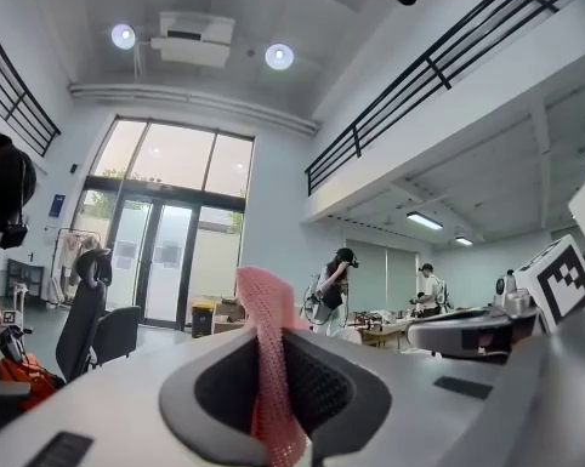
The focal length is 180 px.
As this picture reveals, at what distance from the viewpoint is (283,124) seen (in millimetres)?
3726

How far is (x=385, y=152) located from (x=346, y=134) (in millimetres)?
1094

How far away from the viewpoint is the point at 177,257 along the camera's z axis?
278.5 cm

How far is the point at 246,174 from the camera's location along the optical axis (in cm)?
365.7

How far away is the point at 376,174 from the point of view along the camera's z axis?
2100 millimetres

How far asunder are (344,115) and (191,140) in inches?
121.85

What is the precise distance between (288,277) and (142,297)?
2591 mm

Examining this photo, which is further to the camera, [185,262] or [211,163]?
[211,163]

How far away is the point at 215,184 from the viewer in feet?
10.888

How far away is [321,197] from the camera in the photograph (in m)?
3.144

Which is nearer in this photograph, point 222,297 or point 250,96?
point 222,297

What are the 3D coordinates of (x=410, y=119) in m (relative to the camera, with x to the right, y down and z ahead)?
(1.327, -1.235, 1.703)

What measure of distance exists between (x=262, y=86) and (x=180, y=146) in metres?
2.350

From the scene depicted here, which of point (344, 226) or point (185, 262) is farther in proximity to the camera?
point (344, 226)

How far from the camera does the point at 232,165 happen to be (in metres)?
3.559

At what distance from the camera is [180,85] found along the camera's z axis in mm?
2854

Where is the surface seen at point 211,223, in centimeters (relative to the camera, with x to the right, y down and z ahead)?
(-149.0, -18.7, 318.8)
